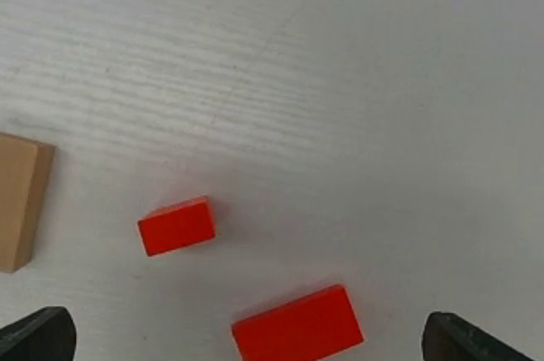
Input: If this image were shown on a transparent display and viewed from its front, is the plain tan wooden block at [7, 166] to the right or left of the red block at [314, 327]?
Output: left
Input: Which vertical edge of the frame is the closest one to the plain tan wooden block at [7, 166], left or right?
Output: left
Input: If objects in the photo were listed from top to bottom, which of the plain tan wooden block at [7, 166] or the red block at [314, 327] would come later?
Output: the red block
Input: If this photo were rotated 180 degrees, which would then sit nearer the bottom edge, the plain tan wooden block at [7, 166] or the red block at [314, 327]?
Output: the plain tan wooden block
